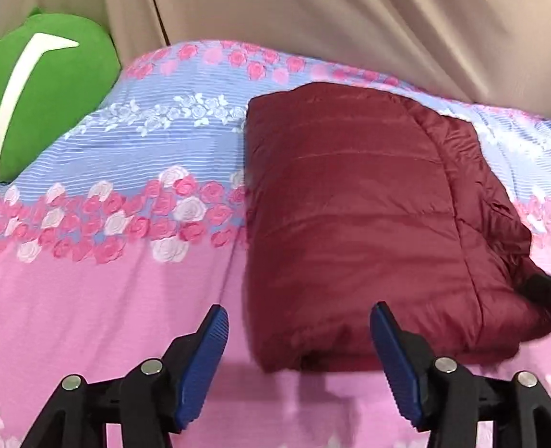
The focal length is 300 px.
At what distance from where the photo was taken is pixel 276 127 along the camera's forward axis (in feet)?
0.947

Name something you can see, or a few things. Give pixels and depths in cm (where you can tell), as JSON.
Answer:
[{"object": "flowered bedspread", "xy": [59, 302], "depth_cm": 21.9}, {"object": "maroon puffer jacket", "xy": [361, 230], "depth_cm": 18.6}, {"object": "green round cushion", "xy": [35, 95]}]

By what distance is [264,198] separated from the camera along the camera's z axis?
0.230 meters

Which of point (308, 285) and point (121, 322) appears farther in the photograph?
point (121, 322)

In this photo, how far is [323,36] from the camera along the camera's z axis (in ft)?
1.451

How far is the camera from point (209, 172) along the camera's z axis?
0.356m

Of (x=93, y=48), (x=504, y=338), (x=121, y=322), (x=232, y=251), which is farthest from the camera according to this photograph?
(x=93, y=48)

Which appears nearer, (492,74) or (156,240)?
(156,240)

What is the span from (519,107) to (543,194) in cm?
28.8

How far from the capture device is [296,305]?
16.3 centimetres

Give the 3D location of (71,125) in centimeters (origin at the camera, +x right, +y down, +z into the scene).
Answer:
(-35.0, -16.8, 39.4)

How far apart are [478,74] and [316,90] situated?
42.1cm

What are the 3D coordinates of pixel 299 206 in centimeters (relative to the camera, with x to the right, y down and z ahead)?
(1.6, -1.2, 20.0)

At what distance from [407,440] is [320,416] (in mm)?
67

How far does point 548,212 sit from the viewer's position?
0.334 metres

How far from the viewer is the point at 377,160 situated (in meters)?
0.223

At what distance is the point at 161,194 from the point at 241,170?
0.337 ft

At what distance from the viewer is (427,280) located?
166 mm
